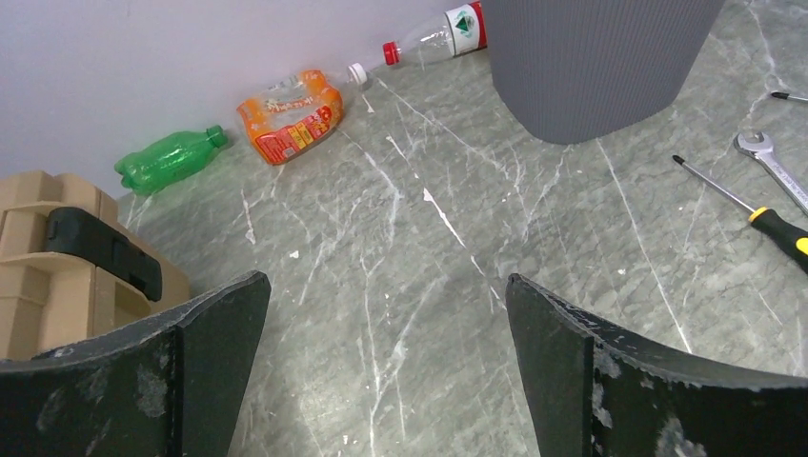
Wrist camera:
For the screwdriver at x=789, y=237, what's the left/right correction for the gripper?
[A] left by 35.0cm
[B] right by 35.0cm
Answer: B
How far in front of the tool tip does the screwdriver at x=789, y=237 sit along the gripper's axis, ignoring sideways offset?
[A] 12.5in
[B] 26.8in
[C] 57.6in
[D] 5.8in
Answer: D
